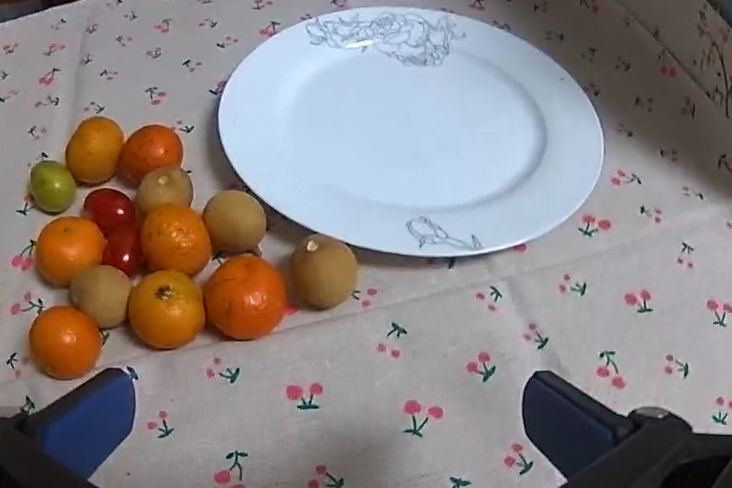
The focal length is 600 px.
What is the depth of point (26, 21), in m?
0.409
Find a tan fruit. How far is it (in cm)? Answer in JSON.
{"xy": [325, 265], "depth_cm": 23.6}
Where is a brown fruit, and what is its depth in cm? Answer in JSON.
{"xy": [164, 185], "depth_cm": 26.6}
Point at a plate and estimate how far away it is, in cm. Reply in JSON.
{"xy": [405, 131], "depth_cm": 31.6}
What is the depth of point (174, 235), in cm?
24.3
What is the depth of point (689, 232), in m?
0.267
